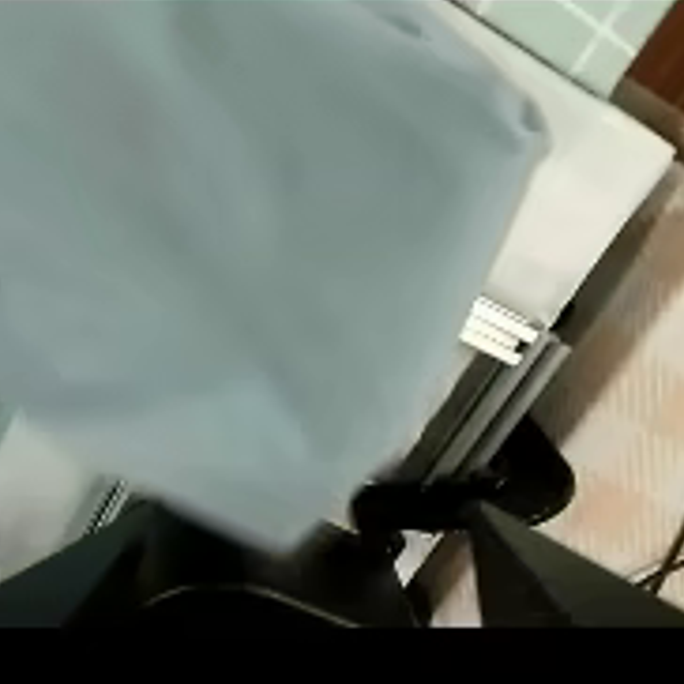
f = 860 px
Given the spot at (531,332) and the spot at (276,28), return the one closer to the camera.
spot at (276,28)

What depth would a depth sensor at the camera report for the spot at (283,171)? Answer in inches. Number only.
14.9

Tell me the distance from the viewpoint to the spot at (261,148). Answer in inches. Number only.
14.7

